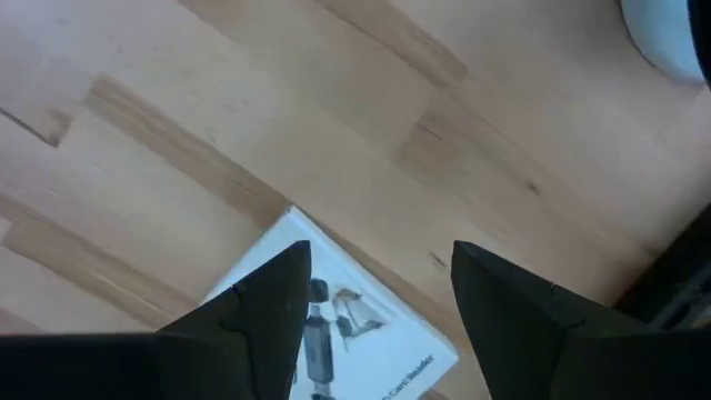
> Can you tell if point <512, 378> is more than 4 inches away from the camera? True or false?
False.
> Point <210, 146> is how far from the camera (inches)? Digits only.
6.5
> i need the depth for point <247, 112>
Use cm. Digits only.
16.3
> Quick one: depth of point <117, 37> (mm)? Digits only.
154
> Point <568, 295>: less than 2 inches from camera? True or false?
False.
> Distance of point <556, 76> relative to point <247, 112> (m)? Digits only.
0.142
